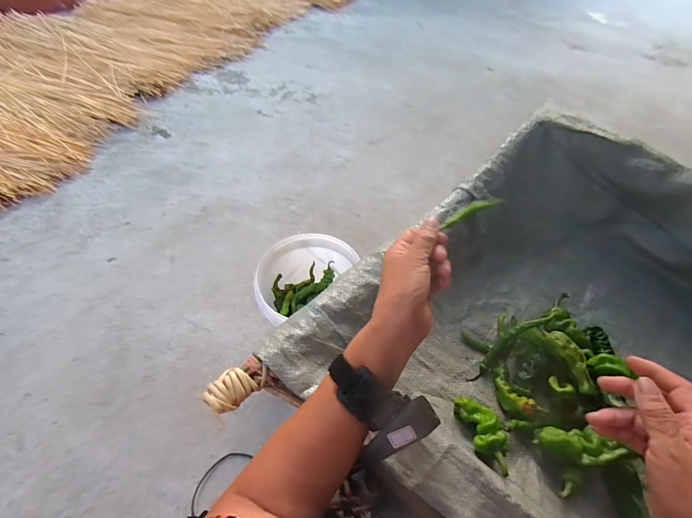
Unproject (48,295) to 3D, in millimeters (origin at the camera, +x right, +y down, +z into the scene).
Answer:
(-841, 104, 935)

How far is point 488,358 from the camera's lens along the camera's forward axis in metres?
0.448

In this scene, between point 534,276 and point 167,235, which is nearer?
point 534,276

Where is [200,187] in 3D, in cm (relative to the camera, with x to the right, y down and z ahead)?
(-56.0, -27.6, 127.1)

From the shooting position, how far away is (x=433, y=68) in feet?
6.625

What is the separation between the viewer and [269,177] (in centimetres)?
131.7

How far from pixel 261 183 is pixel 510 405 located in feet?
3.727

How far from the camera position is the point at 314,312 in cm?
40.2

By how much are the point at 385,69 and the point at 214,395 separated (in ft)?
6.792

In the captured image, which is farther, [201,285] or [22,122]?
[22,122]

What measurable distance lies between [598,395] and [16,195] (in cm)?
165.1

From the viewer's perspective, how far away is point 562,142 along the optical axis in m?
0.538

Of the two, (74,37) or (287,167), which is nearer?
(287,167)

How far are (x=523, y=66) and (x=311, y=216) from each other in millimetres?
1849

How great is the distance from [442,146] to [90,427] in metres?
1.551

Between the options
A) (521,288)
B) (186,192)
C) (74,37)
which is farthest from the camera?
(74,37)

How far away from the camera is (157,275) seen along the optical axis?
3.374 ft

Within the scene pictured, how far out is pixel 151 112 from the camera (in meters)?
1.518

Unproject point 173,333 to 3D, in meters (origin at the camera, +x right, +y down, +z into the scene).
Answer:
(-0.469, 0.203, 0.899)

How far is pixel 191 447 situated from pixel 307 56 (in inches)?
80.36

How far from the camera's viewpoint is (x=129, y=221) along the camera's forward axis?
114.0cm

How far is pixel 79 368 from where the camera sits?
2.709ft

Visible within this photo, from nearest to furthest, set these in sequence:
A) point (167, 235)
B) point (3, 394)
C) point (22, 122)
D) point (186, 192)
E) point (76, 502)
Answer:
1. point (76, 502)
2. point (3, 394)
3. point (167, 235)
4. point (186, 192)
5. point (22, 122)
